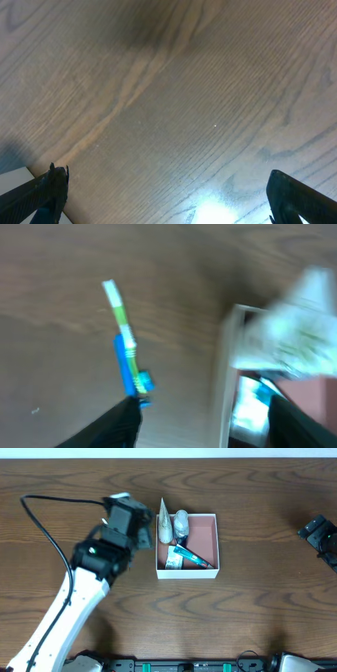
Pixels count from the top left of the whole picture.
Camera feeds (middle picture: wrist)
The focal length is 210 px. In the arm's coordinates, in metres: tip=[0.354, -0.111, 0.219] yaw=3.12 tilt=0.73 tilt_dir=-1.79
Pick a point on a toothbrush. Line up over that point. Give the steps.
Toothbrush: at (125, 347)
Going straight down, the gripper lands at: (171, 393)
Offset right in the picture ~ -0.072 m
Offset up in the picture ~ 0.066 m
Picture right, in the arm's axes = (cos(yaw), sin(yaw)) = (cos(3.12), sin(3.12)) = (-1.000, 0.022)
Picture up, in the arm's axes = (-sin(yaw), cos(yaw)) = (-0.022, -1.000)
Move = offset right * picture right + offset up * picture up = -0.072 * (-1.000, 0.022) + 0.066 * (-0.022, -1.000) = (0.071, -0.068) m
Goal = tip + move = (0.354, -0.111) + (0.071, -0.068) = (0.425, -0.179) m
Distance to move = sqrt(0.071**2 + (-0.068)**2) = 0.098 m
Lined up already (within 0.02 m)? 0.098 >= 0.02, so no
